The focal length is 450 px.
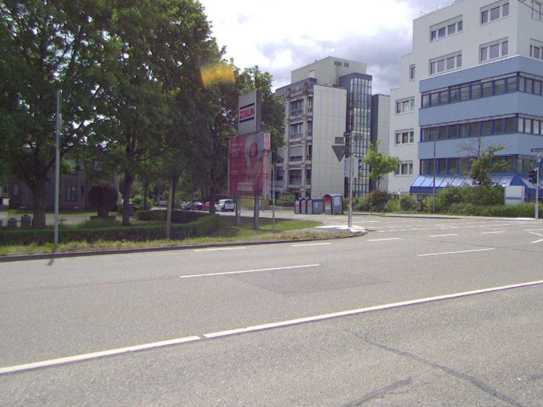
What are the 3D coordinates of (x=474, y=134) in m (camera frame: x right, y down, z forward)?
(20.24, -6.67, 45.20)

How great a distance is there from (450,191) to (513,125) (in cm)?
1101

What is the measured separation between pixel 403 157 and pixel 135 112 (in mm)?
42993

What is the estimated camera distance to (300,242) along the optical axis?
12975 millimetres

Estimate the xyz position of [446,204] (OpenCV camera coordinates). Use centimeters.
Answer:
(1397, 7, 3634)

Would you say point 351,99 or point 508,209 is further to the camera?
point 351,99

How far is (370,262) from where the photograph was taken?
9243mm

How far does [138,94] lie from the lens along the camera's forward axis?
17.9 m

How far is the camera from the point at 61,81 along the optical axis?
54.4 ft

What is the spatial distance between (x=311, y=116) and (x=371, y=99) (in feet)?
44.0

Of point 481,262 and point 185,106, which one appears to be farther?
point 185,106

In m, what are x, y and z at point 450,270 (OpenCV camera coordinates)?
(3.31, 1.18, 8.48)

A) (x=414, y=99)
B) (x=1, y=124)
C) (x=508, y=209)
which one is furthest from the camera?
(x=414, y=99)

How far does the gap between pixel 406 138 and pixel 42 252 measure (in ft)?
164

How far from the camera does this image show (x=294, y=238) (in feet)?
46.4

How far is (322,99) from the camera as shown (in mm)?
68172

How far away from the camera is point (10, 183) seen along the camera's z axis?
160 feet

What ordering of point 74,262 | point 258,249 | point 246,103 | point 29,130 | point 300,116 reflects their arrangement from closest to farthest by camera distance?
point 74,262 < point 258,249 < point 29,130 < point 246,103 < point 300,116

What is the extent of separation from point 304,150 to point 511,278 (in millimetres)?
61007

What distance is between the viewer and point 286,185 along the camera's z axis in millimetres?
72452

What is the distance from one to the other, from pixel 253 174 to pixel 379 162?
2544cm

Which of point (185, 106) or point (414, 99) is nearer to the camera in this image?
point (185, 106)

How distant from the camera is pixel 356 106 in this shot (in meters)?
71.9
